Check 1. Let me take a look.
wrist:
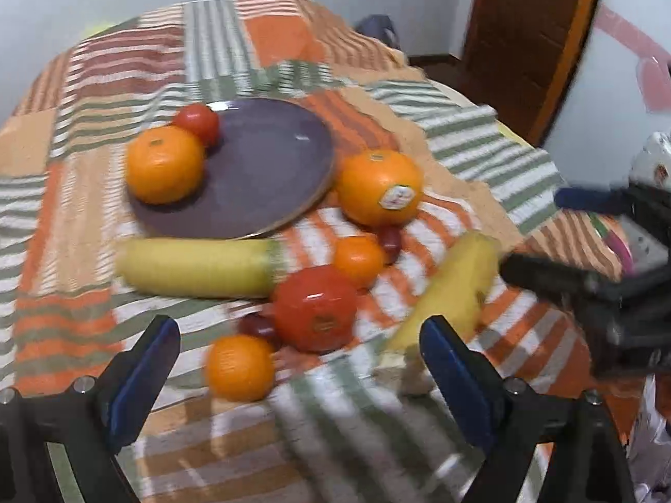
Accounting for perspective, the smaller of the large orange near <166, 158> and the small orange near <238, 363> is the small orange.
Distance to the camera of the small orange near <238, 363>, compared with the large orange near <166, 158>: closer.
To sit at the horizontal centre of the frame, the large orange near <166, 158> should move right.
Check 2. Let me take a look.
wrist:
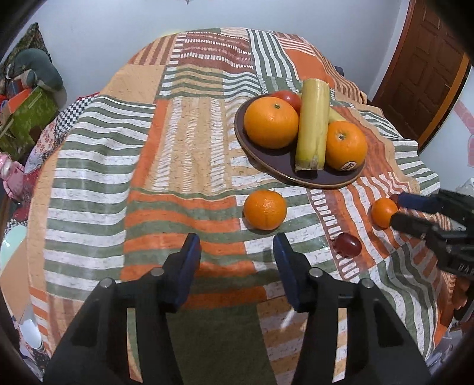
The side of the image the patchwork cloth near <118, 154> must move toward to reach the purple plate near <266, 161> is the right.
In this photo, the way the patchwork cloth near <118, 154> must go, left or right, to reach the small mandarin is right.
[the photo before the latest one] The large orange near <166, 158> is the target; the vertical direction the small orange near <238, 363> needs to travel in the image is up.
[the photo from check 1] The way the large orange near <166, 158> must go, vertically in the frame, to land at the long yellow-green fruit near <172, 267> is down.
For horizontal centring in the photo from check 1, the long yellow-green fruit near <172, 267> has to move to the right.
